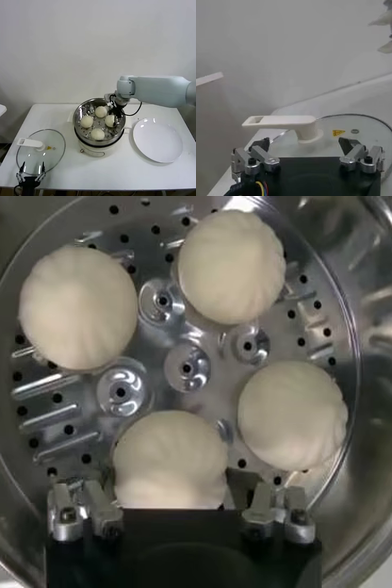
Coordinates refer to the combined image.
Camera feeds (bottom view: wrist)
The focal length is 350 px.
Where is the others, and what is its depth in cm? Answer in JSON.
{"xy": [78, 307], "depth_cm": 20.2}
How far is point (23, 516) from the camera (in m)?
0.209
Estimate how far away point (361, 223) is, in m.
0.229
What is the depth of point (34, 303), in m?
0.204
